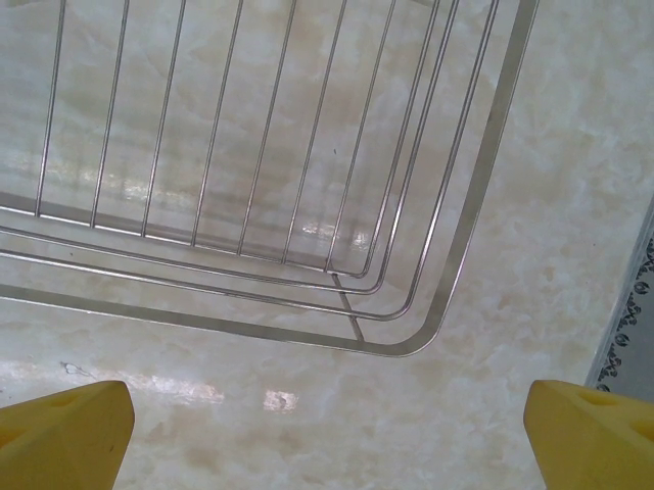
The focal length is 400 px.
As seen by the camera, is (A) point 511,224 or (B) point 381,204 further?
(A) point 511,224

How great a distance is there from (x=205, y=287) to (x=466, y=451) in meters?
0.280

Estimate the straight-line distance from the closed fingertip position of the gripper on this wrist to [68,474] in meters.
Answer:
0.052

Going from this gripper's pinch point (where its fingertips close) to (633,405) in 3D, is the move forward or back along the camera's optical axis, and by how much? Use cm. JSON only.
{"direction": "back", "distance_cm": 1.7}

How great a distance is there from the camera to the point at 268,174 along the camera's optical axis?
0.281m

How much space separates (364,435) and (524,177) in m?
0.253

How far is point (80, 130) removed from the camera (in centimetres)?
25.1

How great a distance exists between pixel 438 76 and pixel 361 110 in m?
0.065

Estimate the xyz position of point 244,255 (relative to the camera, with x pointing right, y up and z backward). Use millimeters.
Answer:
(-58, -5, -286)

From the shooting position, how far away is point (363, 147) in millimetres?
291

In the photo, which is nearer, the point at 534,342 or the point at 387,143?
the point at 387,143

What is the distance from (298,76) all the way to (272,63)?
0.019 meters

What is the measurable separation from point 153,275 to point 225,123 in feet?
0.379

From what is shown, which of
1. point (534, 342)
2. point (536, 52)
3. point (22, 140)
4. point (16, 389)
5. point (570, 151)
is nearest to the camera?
point (22, 140)

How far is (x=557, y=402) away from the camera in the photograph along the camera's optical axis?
83 millimetres

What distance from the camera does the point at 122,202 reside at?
265mm

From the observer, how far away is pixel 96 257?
0.877ft

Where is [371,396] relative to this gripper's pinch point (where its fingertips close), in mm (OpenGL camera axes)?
(36, -88, -241)

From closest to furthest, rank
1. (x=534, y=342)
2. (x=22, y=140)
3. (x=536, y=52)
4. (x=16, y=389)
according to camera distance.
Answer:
(x=22, y=140), (x=16, y=389), (x=536, y=52), (x=534, y=342)

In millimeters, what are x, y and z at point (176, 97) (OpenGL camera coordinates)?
(-98, 99, -259)

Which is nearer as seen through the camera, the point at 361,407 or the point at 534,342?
the point at 361,407

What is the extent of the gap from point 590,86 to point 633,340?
0.820 ft

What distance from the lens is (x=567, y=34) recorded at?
0.307 meters

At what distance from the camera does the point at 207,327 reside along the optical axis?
0.610 feet

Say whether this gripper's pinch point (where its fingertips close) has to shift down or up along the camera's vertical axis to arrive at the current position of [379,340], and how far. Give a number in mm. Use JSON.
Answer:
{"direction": "down", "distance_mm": 38}

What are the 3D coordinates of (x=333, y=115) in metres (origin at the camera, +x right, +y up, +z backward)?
(0.005, 0.094, -0.282)

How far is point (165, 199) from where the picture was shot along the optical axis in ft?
0.885
